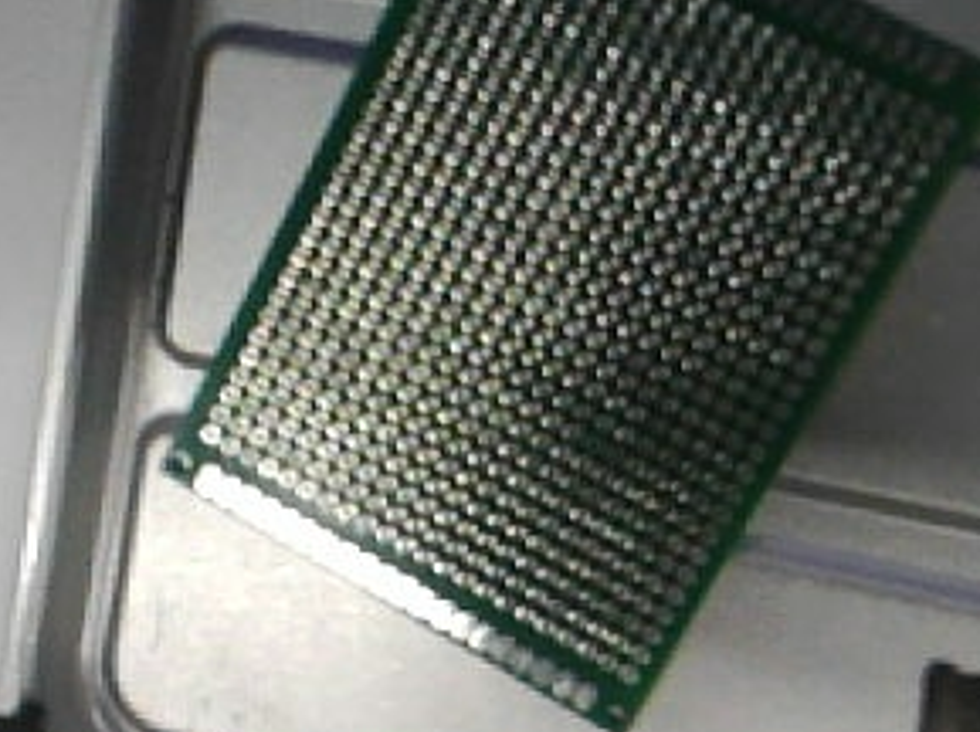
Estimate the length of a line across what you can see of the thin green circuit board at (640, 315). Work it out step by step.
Physical size ≈ 5.9 cm
Opposite edges: (321, 152), (813, 404)
Apparent size = √((813 - 321)² + (404 - 152)²) = 553 px
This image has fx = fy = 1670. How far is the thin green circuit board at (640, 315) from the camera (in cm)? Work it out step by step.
Depth = focal length × physical size / apparent size = 1670 × 5.9 / 553 = 17.8 cm
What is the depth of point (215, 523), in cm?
19.1
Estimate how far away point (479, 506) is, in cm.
18.3
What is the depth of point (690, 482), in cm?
17.8
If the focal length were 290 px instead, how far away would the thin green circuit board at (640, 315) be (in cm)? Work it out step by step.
Depth = focal length × physical size / apparent size = 290 × 5.9 / 553 = 3.1 cm
